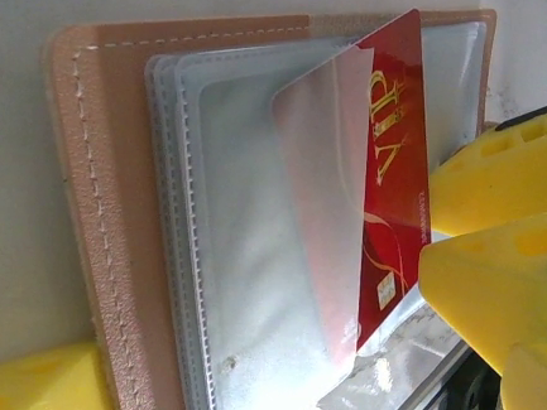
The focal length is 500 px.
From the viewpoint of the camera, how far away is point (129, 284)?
0.083 m

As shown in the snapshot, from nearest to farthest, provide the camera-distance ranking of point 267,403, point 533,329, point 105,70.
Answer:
point 105,70 → point 533,329 → point 267,403

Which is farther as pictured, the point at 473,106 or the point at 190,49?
the point at 473,106

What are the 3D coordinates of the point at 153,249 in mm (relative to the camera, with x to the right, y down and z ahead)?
(-20, 8, 85)

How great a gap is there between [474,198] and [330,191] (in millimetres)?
67

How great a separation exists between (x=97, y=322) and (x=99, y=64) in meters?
0.041

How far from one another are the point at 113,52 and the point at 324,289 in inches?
2.84

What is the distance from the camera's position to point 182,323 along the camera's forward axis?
3.60 inches

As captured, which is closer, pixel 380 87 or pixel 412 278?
pixel 380 87

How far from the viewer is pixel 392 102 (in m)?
0.119

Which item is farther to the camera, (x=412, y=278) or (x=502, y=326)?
(x=412, y=278)

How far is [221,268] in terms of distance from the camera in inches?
3.68

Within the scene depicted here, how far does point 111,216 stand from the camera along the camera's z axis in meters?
0.078

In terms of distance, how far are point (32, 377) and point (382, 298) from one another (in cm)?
9.4

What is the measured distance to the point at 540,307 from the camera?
0.306ft

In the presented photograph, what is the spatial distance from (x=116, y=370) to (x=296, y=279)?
0.042 meters

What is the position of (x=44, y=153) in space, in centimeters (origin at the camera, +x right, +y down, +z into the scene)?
(-3.5, -0.8, 7.9)

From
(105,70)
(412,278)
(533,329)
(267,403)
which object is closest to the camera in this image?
(105,70)

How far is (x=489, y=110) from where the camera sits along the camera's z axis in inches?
7.90

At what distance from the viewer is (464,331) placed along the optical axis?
0.382 feet

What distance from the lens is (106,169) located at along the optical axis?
0.076m

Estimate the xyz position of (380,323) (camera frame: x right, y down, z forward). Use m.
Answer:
(0.033, 0.036, 0.147)

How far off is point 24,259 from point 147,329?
0.076 ft
